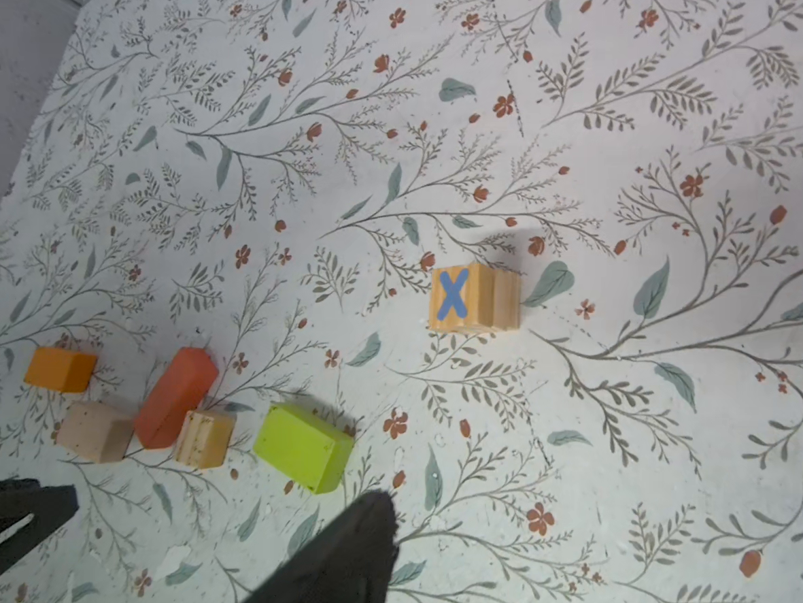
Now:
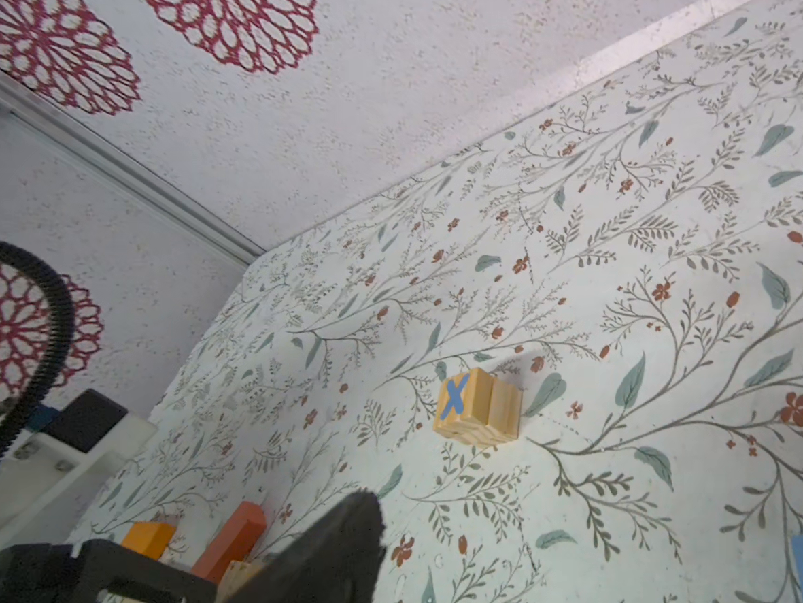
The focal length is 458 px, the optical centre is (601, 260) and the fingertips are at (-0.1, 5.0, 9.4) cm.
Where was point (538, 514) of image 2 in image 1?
[548, 411]
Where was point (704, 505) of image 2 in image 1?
[727, 430]
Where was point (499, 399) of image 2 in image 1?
[501, 296]
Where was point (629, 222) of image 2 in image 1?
[653, 78]
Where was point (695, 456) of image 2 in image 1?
[721, 382]
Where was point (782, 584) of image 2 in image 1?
[797, 511]
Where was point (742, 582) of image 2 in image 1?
[759, 503]
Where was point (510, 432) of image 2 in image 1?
[511, 324]
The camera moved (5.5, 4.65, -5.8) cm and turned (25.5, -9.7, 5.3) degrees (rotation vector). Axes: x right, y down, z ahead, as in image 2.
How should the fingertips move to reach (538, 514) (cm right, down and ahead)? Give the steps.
In image 1: (548, 411)
Lens distortion: small
With the camera's turn undone = (548, 411) rotated by (-25.5, 9.7, -5.3) degrees = (653, 700)
Parallax in y = 700 - 514 = 186 px
Pixels from centre = 700 - 260 = 440 px
Depth = (focal length * move down - pixels from centre * move ahead) / parallax = (458 * 4.65 - 440 * (-5.8)) / 186 = (2129.7 - (-2552)) / 186 = 4681.7 / 186 = 25.2 cm
Right of the camera ≈ -3.5 cm
Down from the camera ≈ 13.1 cm
From the fingertips = (right, down, depth) - fingertips = (-3.5, 13.1, 25.2) - (-0.1, 5.0, 9.4) = (-3.4, 8.1, 15.8) cm
Between the fingers? no
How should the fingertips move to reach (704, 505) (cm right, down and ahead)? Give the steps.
In image 1: (727, 430)
Lens distortion: small
With the camera's turn undone = (727, 430) rotated by (-25.5, 9.7, -5.3) degrees = (915, 739)
Parallax in y = 739 - 505 = 234 px
Pixels from centre = 739 - 260 = 479 px
Depth = (focal length * move down - pixels from centre * move ahead) / parallax = (458 * 4.65 - 479 * (-5.8)) / 234 = (2129.7 - (-2778.2)) / 234 = 4907.9 / 234 = 21.0 cm
Right of the camera ≈ 4.7 cm
Down from the camera ≈ 10.5 cm
From the fingertips = (right, down, depth) - fingertips = (4.7, 10.5, 21.0) - (-0.1, 5.0, 9.4) = (4.8, 5.5, 11.6) cm
Between the fingers? no
